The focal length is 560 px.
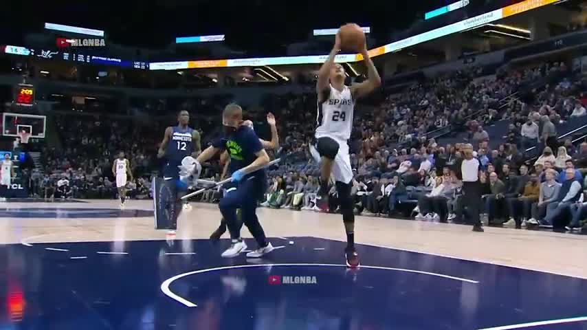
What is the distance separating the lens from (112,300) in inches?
129

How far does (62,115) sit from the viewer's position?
112 feet

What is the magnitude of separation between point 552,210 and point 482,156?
236cm

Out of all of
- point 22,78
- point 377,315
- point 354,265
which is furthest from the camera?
point 22,78

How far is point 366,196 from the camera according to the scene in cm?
1376

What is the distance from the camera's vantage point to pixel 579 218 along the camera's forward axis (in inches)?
356

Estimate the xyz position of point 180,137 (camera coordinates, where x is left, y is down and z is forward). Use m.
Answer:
(1.45, -0.35, 7.18)

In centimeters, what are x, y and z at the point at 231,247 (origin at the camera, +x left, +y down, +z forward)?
(58, 78, 525)

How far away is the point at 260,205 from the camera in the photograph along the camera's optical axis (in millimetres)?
17891

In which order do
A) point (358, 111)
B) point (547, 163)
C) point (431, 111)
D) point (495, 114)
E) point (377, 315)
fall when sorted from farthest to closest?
point (358, 111), point (431, 111), point (495, 114), point (547, 163), point (377, 315)

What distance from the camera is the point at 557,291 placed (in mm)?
3846

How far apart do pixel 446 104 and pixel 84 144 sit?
2098 centimetres

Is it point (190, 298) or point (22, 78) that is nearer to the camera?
point (190, 298)

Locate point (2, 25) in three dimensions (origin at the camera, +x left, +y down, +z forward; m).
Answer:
(17.53, -8.42, 33.78)

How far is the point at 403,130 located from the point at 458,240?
12.4 meters

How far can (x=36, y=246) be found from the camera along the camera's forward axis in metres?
5.67

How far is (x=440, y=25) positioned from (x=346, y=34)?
850 inches

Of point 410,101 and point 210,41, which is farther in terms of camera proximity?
point 210,41

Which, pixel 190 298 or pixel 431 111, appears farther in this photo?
pixel 431 111

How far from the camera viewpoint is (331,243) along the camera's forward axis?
6652 millimetres

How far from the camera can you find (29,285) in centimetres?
363

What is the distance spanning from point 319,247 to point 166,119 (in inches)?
1258

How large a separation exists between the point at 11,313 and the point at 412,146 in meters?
14.6
